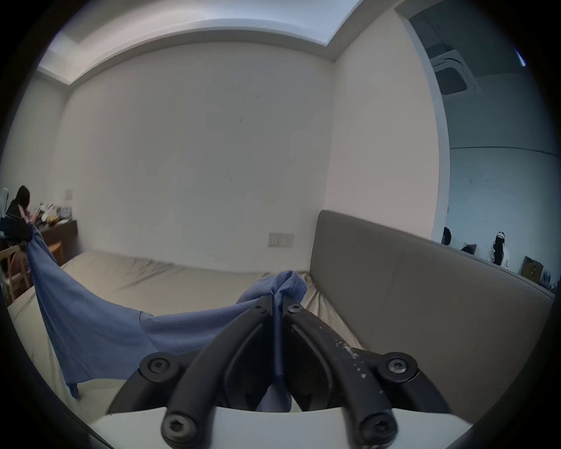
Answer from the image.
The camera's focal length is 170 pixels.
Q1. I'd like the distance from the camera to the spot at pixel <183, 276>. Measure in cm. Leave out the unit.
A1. 90.9

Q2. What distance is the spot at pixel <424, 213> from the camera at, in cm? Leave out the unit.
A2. 41.8

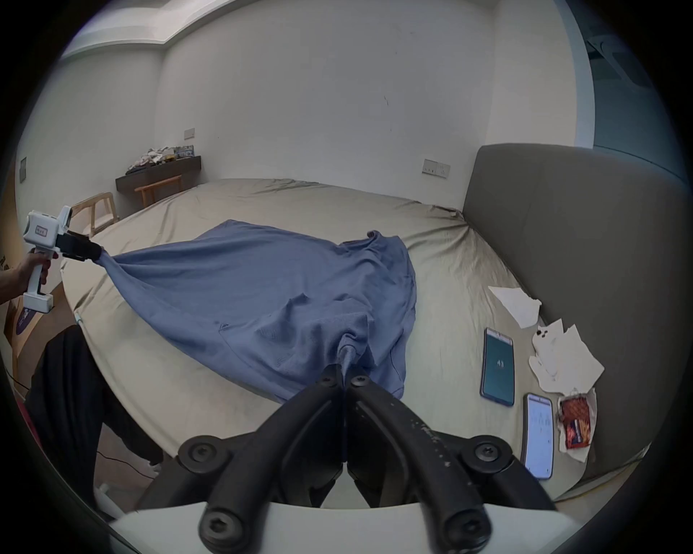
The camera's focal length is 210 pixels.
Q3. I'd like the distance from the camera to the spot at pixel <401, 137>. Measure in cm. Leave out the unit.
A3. 107.0

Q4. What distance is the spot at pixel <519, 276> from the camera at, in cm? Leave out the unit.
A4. 52.9

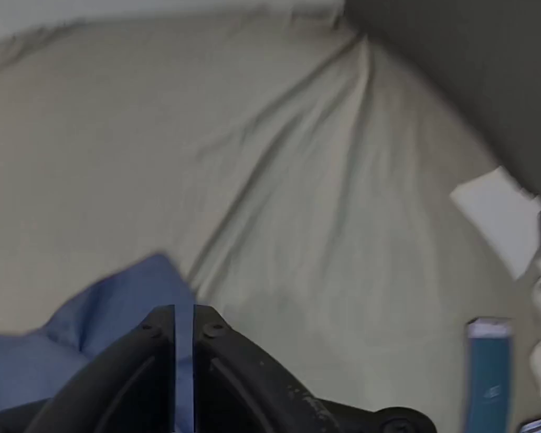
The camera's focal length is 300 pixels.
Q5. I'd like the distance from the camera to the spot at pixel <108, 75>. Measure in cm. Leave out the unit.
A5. 54.1

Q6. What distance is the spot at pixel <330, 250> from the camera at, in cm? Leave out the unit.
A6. 33.0

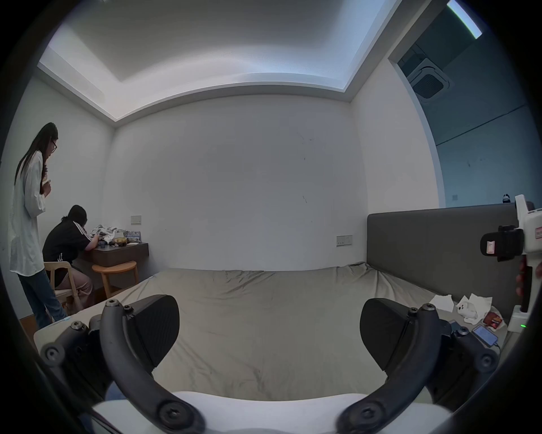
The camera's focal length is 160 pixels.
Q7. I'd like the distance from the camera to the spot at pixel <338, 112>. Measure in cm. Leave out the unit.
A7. 146.6

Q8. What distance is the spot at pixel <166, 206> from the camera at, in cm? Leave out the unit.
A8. 138.2

